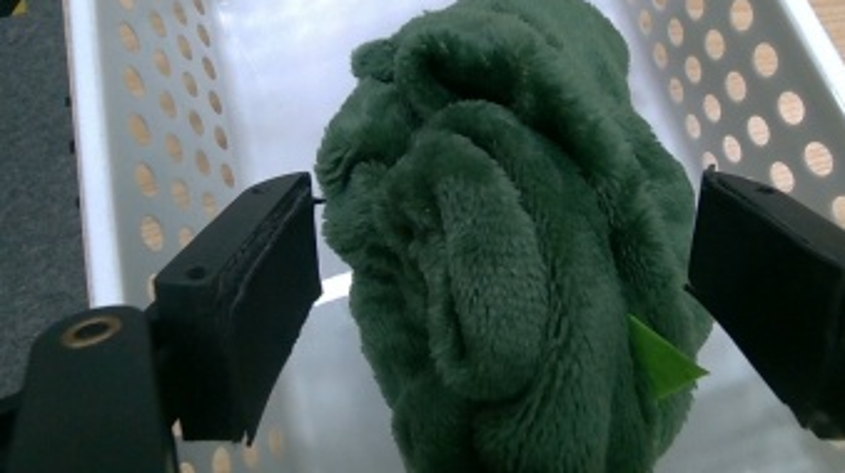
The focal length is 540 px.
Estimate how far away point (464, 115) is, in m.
0.113
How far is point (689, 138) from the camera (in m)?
0.184
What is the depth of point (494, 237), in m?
0.092
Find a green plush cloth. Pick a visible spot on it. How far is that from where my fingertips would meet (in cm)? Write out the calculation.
Where the fingertips would meet: pixel (495, 210), depth: about 11.4 cm
Green plush cloth: pixel (509, 212), depth: about 9.4 cm
Ahead = object depth - fingertip depth = 9.4 - 11.4 = -2.0 cm
Right of the fingertips: about 0.1 cm
Down from the fingertips: about -0.1 cm
Straight-line distance = sqrt(ahead^2 + right^2 + down^2) = sqrt((-2.0)^2 + 0.1^2 + (-0.1)^2) = 2.0 cm
